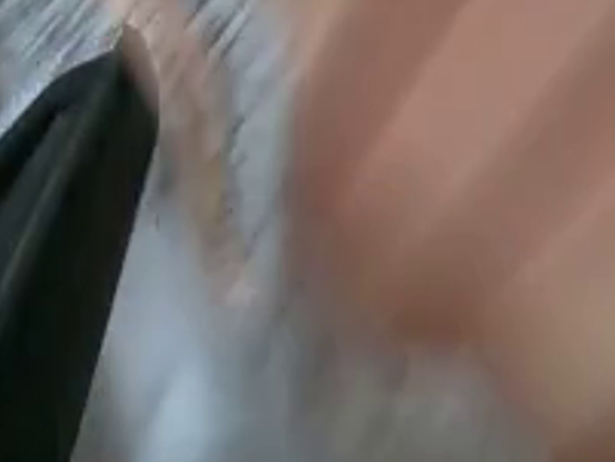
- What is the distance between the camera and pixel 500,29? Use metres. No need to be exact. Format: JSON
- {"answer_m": 0.71}
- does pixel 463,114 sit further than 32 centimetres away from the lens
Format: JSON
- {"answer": true}
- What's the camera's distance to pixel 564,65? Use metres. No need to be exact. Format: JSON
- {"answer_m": 0.69}
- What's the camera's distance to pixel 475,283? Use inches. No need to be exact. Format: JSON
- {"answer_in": 34}
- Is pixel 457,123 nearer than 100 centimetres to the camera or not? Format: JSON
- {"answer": true}
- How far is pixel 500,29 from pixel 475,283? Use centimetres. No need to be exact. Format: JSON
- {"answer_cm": 24}
